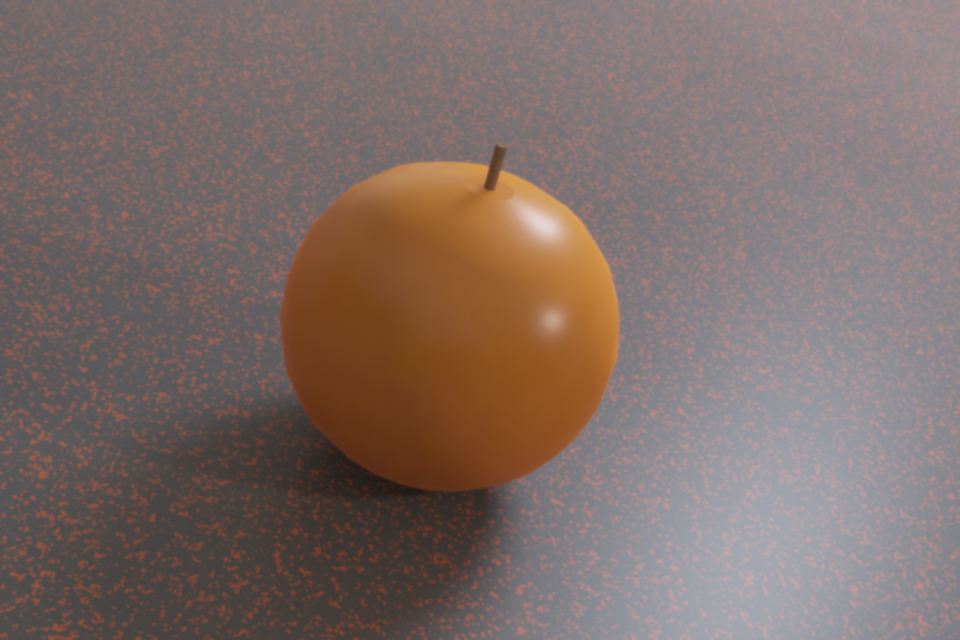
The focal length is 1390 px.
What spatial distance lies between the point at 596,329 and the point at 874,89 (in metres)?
0.43

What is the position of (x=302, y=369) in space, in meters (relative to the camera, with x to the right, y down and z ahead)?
(-0.037, 0.010, 0.288)

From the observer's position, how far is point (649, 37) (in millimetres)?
647

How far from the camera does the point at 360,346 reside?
27.6 cm

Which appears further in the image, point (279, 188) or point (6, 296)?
point (279, 188)

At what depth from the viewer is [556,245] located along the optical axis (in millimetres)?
285

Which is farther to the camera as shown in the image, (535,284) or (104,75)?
(104,75)

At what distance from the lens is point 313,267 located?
286mm

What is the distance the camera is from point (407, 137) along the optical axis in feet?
1.57

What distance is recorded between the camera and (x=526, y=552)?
30.3 cm

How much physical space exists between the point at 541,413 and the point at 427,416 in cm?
2.4

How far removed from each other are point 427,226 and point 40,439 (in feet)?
0.31

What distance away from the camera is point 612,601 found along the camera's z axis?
0.30 meters

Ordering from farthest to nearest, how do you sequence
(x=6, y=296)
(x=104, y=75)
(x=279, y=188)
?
(x=104, y=75) → (x=279, y=188) → (x=6, y=296)

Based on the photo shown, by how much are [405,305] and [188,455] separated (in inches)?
2.58

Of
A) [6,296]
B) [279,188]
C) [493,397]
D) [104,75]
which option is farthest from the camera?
[104,75]

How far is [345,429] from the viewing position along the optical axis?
0.29 meters

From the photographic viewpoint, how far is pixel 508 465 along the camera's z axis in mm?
289

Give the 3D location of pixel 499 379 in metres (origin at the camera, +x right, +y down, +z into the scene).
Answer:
(0.004, 0.012, 0.274)

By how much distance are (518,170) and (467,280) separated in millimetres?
210

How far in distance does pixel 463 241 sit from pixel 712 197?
0.24m

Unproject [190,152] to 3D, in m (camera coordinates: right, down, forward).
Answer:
(-0.089, -0.051, 0.426)
